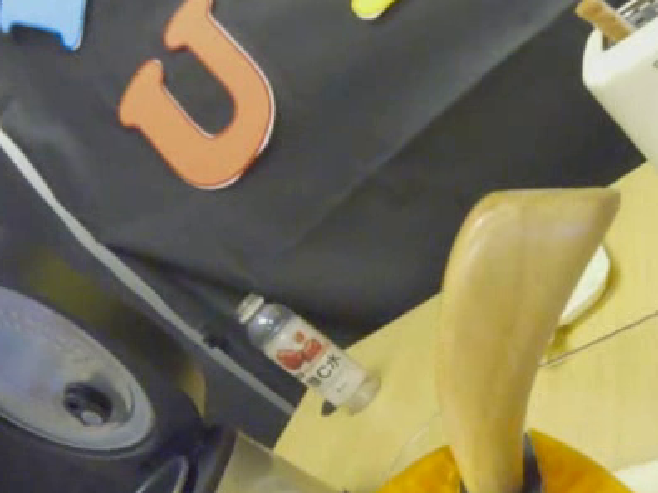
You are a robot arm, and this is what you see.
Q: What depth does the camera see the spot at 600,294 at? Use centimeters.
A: 38.9 cm
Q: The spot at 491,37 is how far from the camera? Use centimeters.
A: 59.3 cm
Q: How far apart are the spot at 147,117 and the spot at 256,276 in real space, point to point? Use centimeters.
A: 38.3 cm
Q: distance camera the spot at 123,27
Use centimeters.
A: 84.9 cm
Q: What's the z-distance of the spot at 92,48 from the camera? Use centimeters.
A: 90.0 cm
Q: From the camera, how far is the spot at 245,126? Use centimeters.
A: 82.2 cm
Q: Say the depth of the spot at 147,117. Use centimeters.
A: 91.2 cm
